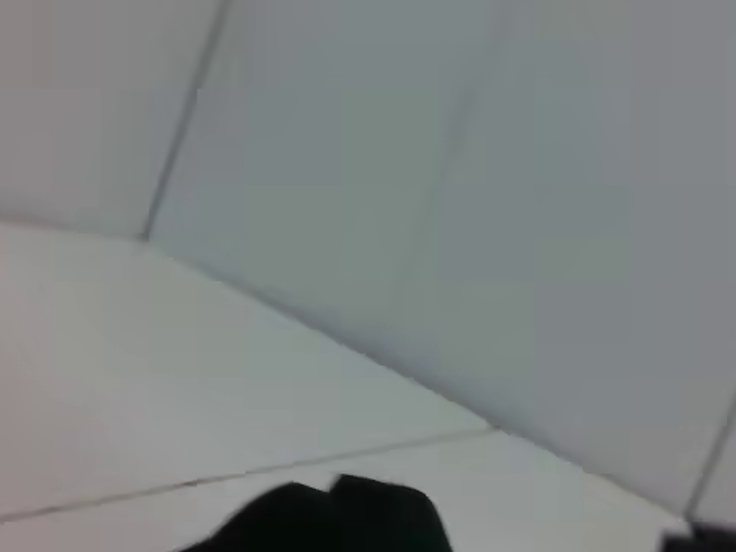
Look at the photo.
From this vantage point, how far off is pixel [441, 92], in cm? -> 101.4 centimetres
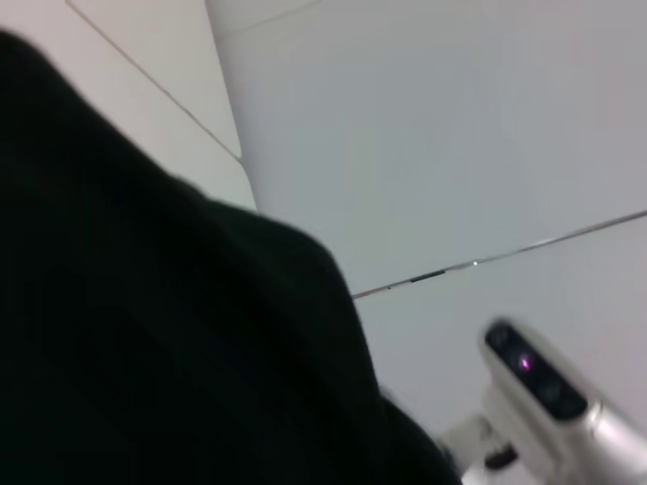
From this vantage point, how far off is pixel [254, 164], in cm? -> 75.8 centimetres
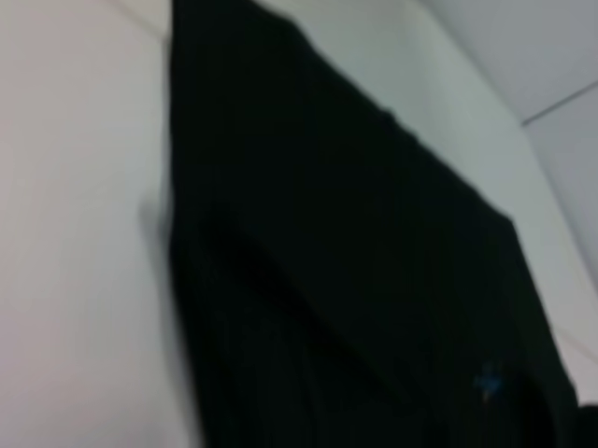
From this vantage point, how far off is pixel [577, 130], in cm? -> 106.5 centimetres
